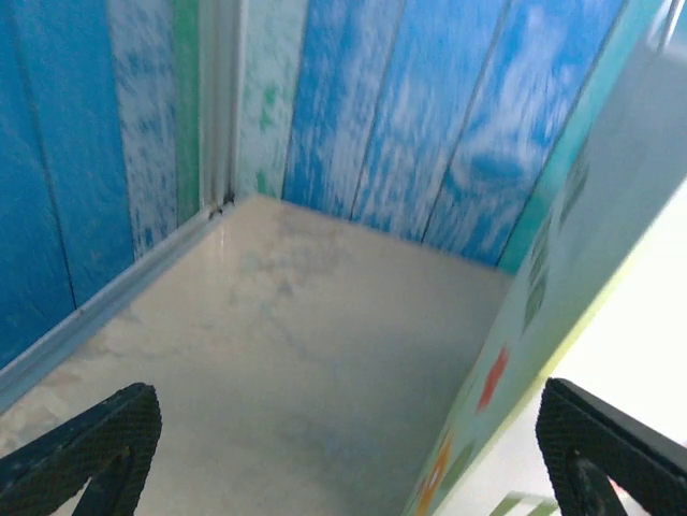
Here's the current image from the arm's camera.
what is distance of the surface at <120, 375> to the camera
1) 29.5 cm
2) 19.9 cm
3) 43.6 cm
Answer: 1
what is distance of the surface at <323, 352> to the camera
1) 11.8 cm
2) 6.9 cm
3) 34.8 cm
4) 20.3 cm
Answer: 3
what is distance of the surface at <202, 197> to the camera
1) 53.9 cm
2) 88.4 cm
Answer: 1
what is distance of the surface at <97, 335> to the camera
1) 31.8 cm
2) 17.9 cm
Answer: 1
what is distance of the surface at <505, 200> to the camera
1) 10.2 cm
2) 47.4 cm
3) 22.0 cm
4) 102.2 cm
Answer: 2
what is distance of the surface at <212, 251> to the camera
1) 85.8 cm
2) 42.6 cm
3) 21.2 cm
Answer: 2
